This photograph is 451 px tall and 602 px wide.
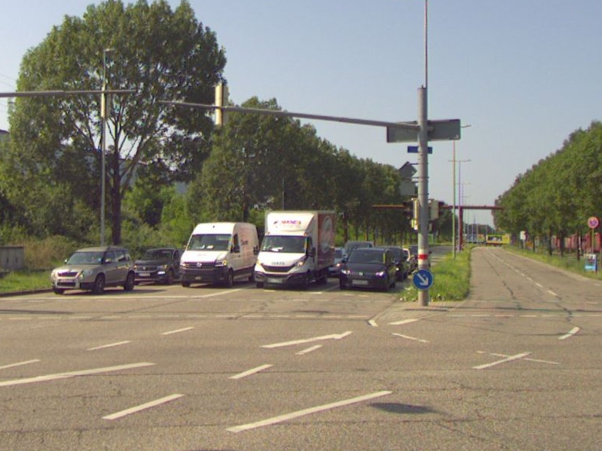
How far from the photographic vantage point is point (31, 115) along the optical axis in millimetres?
33536

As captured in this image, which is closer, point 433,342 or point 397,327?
point 433,342

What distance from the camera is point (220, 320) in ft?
54.2

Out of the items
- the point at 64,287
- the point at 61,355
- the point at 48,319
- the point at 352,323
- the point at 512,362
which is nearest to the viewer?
the point at 61,355

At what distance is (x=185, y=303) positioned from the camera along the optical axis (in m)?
21.0

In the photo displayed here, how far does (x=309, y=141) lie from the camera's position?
71.0 m

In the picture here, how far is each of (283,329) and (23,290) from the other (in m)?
12.9

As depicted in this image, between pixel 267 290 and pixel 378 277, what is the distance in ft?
16.9

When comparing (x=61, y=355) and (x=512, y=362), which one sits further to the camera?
(x=512, y=362)

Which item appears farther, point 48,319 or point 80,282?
point 80,282

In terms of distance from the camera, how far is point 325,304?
22.1 meters

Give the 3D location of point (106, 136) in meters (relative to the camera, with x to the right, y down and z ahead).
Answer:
(-8.63, -3.86, 33.38)

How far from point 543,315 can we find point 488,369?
36.4 ft

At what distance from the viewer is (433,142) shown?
25.1 m

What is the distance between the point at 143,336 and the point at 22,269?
19.4 meters

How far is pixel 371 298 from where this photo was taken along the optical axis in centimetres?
2539

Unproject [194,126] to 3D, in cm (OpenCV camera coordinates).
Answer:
(-509, -458, 3643)

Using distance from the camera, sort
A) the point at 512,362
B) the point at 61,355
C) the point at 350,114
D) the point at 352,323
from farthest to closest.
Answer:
the point at 350,114 > the point at 352,323 > the point at 512,362 > the point at 61,355

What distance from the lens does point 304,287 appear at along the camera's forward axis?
29253 mm

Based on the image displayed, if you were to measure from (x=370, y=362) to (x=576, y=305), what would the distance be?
15.8 m

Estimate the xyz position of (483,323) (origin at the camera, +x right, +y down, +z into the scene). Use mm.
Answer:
(3818, 2062, 18032)

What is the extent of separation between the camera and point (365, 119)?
77.4 feet

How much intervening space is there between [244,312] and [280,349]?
6.82 m
